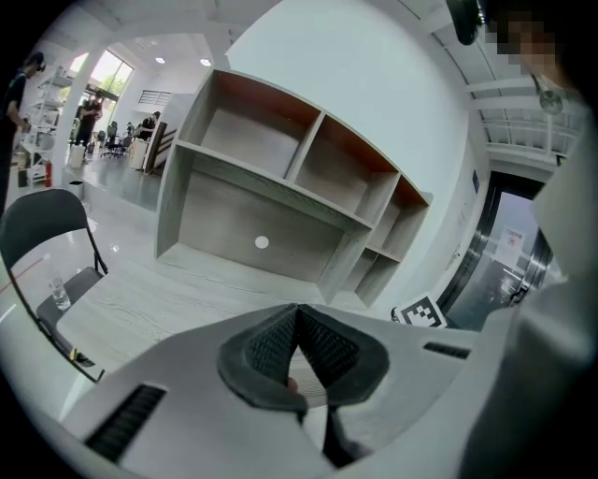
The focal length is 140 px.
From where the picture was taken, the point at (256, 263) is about 54.3 cm away.
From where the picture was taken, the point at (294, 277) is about 60.2 cm away.
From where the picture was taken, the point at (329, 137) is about 40.2 cm away.
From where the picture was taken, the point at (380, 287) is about 58.1 cm away.
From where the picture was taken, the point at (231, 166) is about 38.4 cm away.
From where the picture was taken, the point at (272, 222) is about 49.7 cm away.
